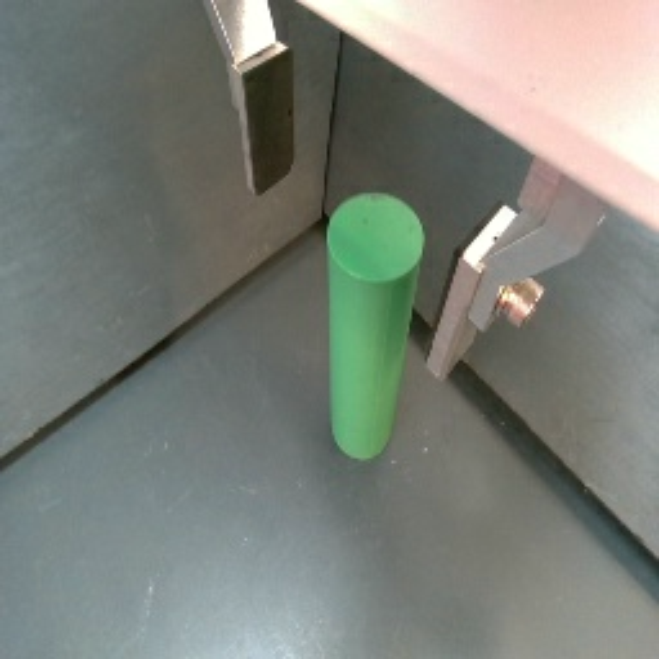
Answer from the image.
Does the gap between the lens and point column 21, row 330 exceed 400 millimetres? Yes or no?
no
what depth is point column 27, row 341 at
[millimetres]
~205 millimetres
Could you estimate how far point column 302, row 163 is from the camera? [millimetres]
~270 millimetres
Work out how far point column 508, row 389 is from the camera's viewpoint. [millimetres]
~205 millimetres
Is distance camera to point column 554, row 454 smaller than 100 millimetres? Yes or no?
no
